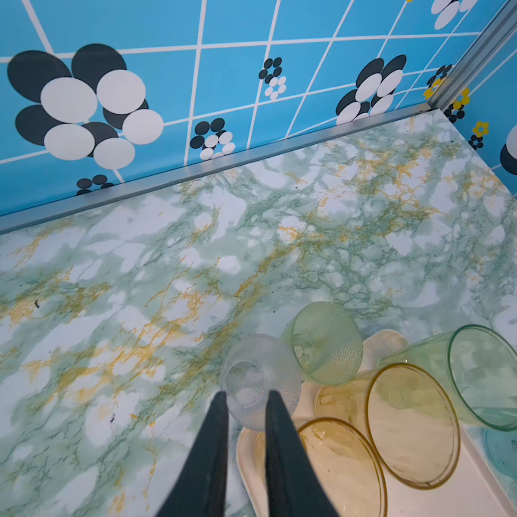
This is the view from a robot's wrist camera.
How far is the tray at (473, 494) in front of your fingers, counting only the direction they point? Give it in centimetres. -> Looks like 12.2 centimetres.
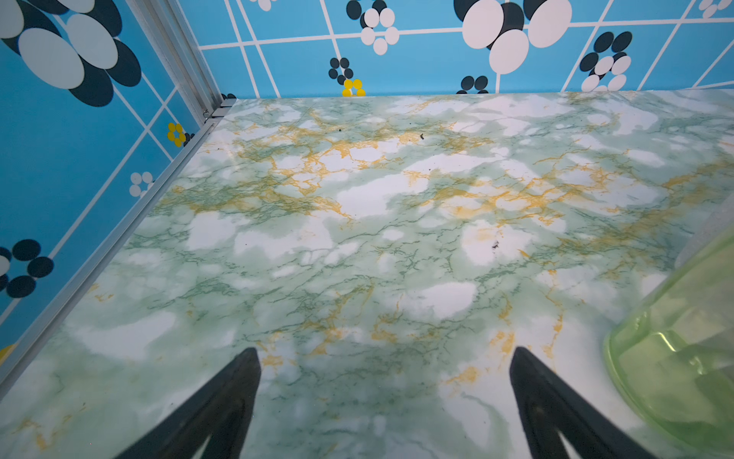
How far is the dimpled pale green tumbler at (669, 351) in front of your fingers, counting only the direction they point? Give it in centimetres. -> Looks like 2.2 centimetres.
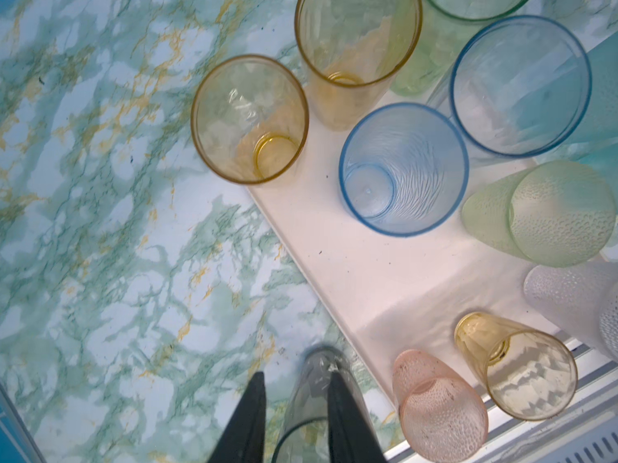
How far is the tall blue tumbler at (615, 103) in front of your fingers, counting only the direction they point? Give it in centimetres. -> Looks like 16.3 centimetres.
